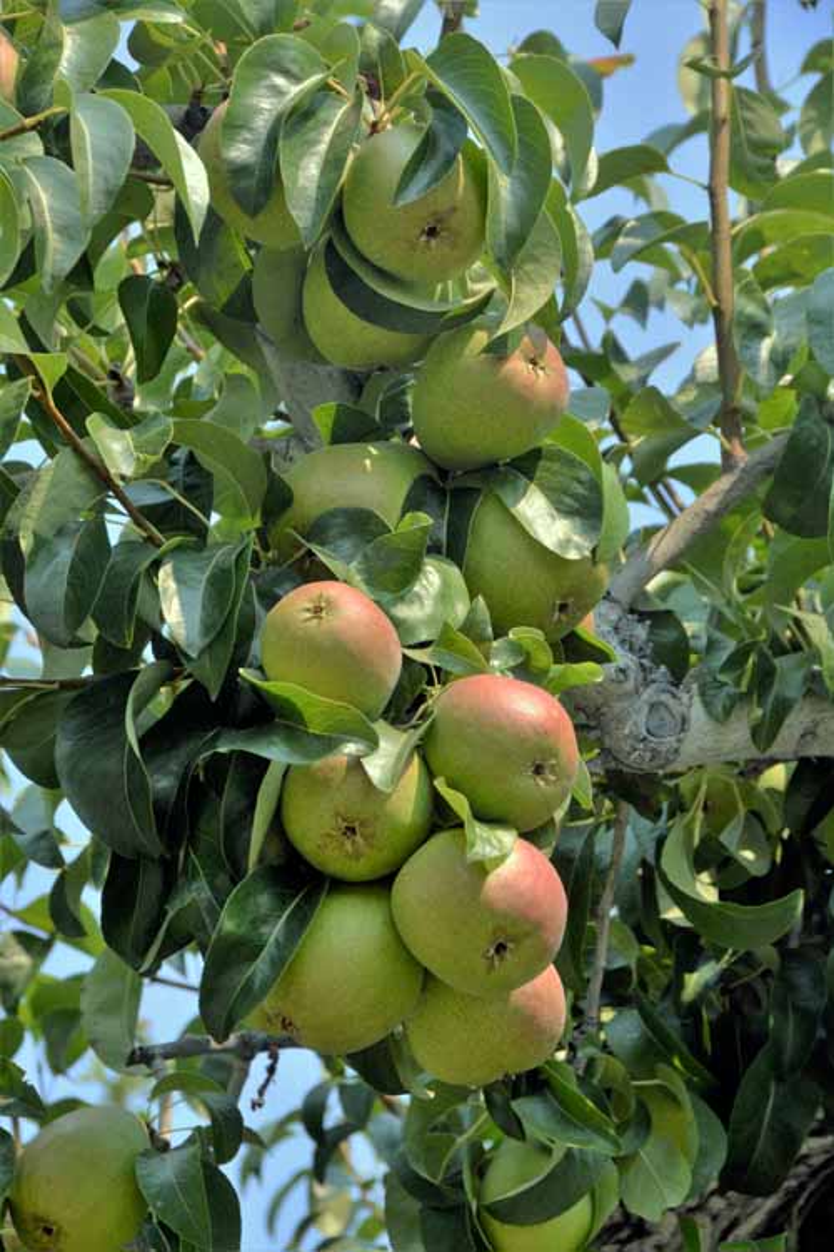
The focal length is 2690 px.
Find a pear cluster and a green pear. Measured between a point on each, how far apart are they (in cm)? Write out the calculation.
Pear cluster: at (421, 862), depth ≈ 111.4 cm
Green pear: at (346, 975), depth ≈ 111.4 cm
Gap in the image plane ≈ 5.6 cm
Depth gap = 111.4 - 111.4 = 0.0 cm
Total distance = √(gap in the image plane² + depth gap²) = √(5.6² + 0.0²) = 5.6 cm
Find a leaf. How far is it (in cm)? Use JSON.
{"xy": [110, 760], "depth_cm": 116.0}
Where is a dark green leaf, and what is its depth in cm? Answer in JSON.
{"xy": [254, 945], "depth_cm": 110.6}
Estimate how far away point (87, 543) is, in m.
1.170
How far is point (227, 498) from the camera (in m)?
1.238
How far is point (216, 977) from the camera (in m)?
1.113
